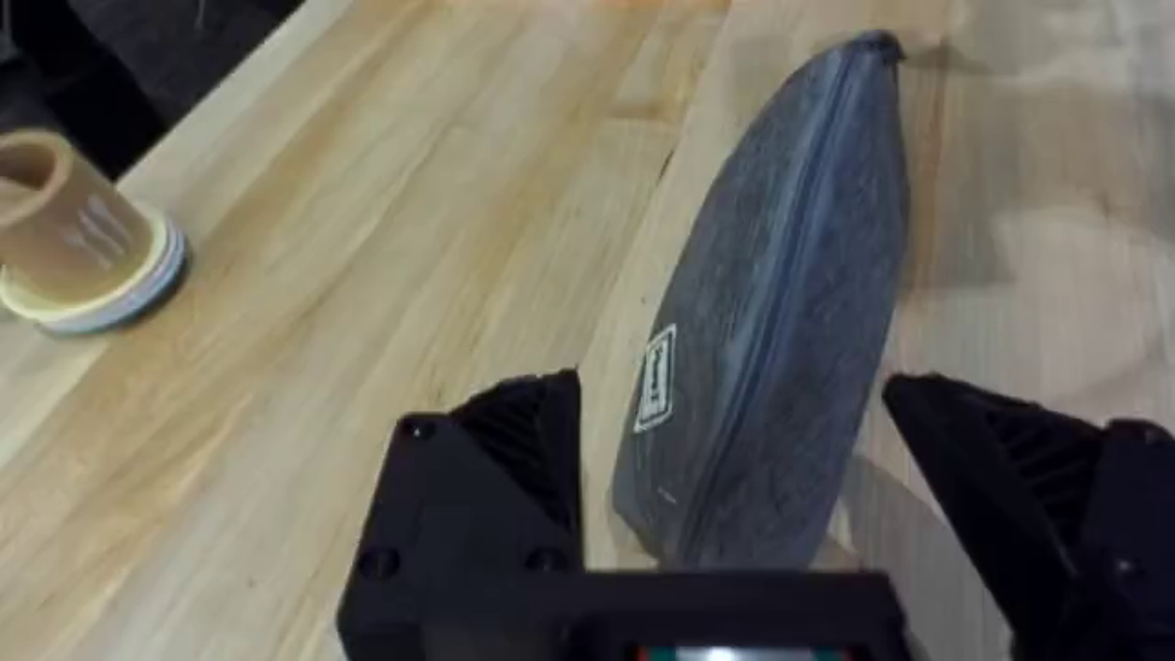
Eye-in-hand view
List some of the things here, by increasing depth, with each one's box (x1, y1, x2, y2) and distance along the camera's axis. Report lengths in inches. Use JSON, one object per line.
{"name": "dark gray pencil case", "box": [613, 33, 909, 567], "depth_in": 7.3}
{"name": "brown cup", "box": [0, 130, 152, 305], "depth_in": 11.8}

